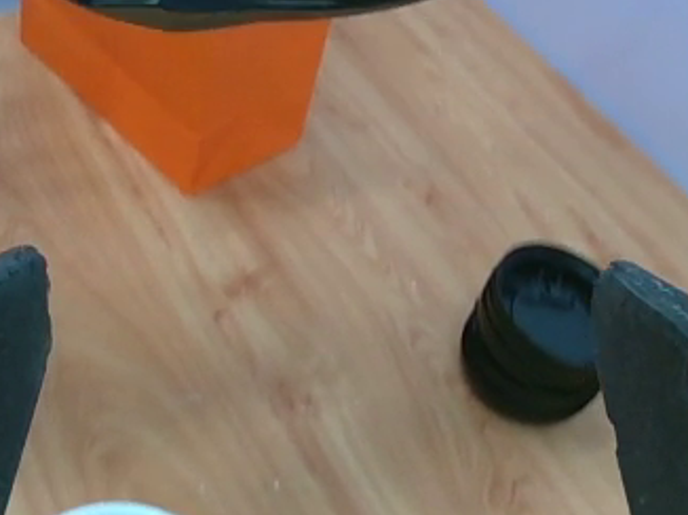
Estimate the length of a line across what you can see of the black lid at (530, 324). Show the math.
Real size ~ 10.6 cm
Edge pixels: (530, 243), (530, 421)
Size in the image = 421 - 243 = 178 px
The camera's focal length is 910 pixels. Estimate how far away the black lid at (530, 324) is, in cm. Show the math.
Distance from the camera = focal length * real size / size in the image = 910 * 10.6 / 178 = 54.2 cm
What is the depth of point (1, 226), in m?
0.566
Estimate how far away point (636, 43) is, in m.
0.813
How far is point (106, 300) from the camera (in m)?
0.544
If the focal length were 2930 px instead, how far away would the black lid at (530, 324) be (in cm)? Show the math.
Distance from the camera = focal length * real size / size in the image = 2930 * 10.6 / 178 = 174.5 cm
